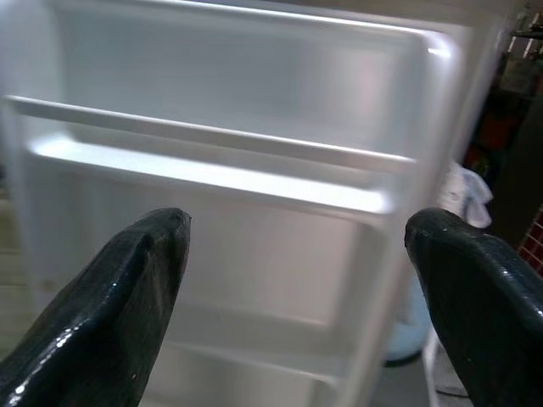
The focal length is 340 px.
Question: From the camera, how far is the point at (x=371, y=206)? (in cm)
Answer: 29.8 cm.

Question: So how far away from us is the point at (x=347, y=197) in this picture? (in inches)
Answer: 11.9 in.

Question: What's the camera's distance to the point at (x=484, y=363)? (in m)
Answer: 0.069 m.

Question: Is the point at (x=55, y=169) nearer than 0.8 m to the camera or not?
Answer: Yes.

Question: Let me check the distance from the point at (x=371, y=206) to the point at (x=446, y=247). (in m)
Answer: 0.225 m.

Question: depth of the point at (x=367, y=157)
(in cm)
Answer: 27.7 cm.

